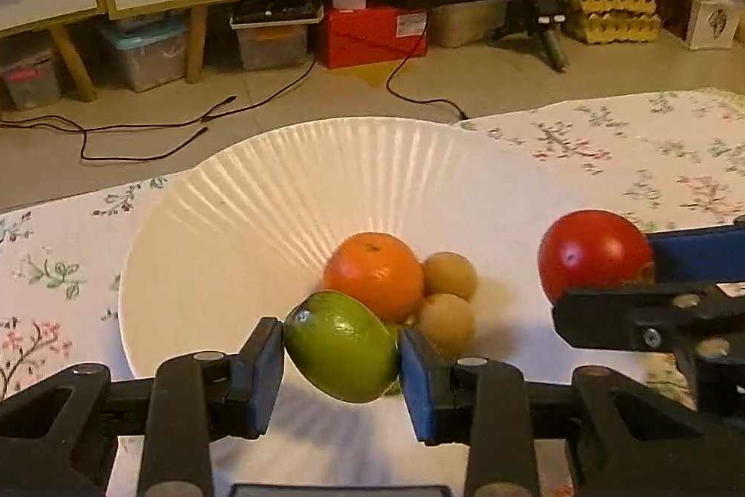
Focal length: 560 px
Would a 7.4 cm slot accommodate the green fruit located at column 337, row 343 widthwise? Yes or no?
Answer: yes
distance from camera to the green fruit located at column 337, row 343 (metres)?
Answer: 0.14 m
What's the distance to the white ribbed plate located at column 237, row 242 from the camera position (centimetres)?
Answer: 24 cm
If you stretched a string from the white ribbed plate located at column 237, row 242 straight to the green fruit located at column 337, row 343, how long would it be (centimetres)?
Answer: 12 cm
